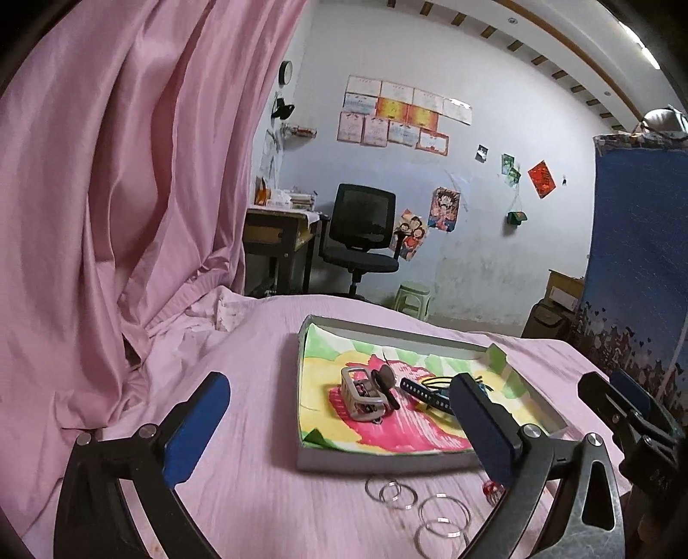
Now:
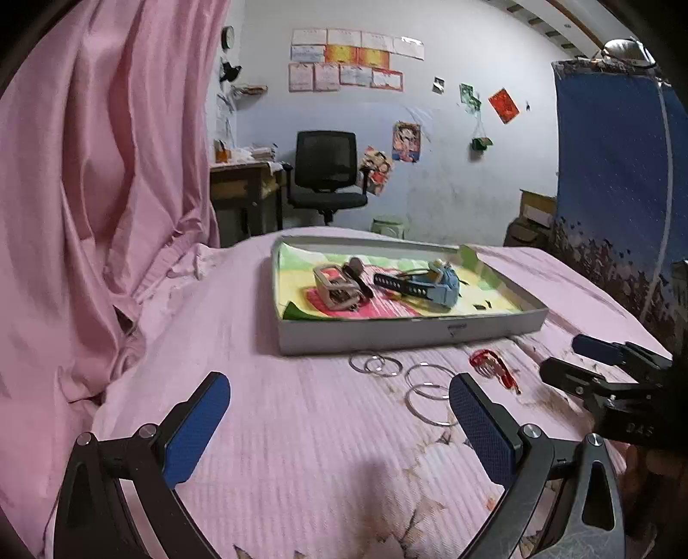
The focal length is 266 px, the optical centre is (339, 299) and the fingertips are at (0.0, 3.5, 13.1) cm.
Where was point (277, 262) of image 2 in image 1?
[303, 347]
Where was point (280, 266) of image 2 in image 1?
[305, 352]
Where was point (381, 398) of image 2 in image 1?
[391, 535]
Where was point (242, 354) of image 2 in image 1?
[255, 460]
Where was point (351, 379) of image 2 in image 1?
[365, 510]
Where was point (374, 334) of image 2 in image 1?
[396, 465]
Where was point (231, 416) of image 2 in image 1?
[239, 534]
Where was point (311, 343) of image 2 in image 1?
[329, 466]
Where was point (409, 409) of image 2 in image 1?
[417, 550]
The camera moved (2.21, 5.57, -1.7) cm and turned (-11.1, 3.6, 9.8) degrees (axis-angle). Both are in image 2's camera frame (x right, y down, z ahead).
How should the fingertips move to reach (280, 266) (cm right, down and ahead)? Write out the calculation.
In image 1: (305, 352)
Lens distortion: small
Corrected for the turn = (305, 352) rotated by (11.1, -3.6, -9.8) degrees = (294, 307)
Shift in y = 307 - 266 = 41 px
Pixels from centre = 307 - 299 = 8 px
Depth = (focal length × move down - pixels from centre × move ahead) / shift = (266 × 5.57 - 8 × (-1.7)) / 41 = (1481.62 - (-13.6)) / 41 = 1495.22 / 41 = 36.5 cm
Right of the camera ≈ -8.3 cm
Down from the camera ≈ -4.6 cm
From the fingertips = (right, down, depth) - fingertips = (-8.3, -4.6, 36.5) - (0.0, 3.5, 13.1) = (-8.3, -8.1, 23.4) cm
If I closed now, would that point be between the fingertips? no
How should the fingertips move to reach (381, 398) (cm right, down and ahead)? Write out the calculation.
In image 1: (391, 535)
Lens distortion: too large to triangulate
Depth ≈ 16.9 cm
Right of the camera ≈ 2.8 cm
Down from the camera ≈ 6.7 cm
From the fingertips = (right, down, depth) - fingertips = (2.8, 6.7, 16.9) - (0.0, 3.5, 13.1) = (2.8, 3.2, 3.8) cm
If I closed now, would that point be between the fingertips? no
